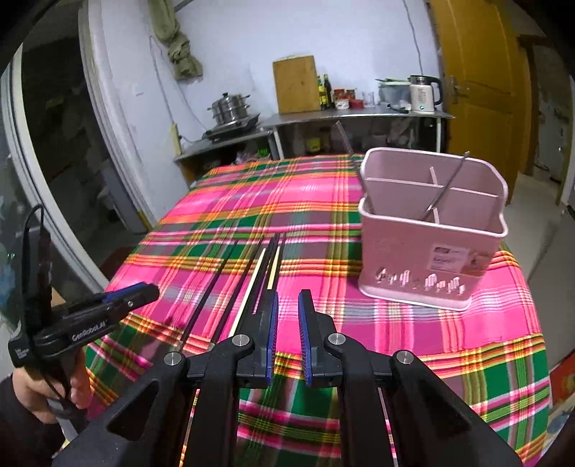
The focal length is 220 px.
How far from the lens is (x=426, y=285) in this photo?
19.3cm

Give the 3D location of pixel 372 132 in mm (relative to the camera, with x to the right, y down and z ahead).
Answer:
(625, -780, 1364)

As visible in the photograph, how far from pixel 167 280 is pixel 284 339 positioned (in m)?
0.233

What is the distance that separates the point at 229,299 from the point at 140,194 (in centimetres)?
129.9

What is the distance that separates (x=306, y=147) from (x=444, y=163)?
143.5cm

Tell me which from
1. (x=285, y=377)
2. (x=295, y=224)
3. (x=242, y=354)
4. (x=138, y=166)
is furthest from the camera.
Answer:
(x=138, y=166)

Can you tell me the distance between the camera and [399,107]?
3.471ft

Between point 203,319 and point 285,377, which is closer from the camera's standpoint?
point 285,377

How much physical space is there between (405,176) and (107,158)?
204.2 centimetres

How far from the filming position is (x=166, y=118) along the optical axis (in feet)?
3.876

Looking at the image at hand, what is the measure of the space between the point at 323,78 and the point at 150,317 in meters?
1.654

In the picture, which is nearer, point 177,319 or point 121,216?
point 177,319

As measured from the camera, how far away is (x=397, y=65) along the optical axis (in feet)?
3.447

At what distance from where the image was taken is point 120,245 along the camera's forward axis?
1.900 metres

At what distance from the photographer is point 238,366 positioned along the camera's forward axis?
0.066 meters

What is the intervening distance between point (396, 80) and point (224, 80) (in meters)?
1.246

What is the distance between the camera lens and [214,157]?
1.449m

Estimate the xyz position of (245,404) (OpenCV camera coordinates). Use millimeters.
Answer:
(-38, 158, 169)

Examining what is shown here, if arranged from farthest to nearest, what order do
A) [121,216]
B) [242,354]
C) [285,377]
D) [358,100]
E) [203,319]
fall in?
[121,216], [358,100], [203,319], [285,377], [242,354]

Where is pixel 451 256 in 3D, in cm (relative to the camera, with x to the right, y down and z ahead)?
(14.8, 1.3, 15.6)

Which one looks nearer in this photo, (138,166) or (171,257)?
(171,257)

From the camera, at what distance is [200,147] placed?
1.307 metres

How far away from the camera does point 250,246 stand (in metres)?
0.356
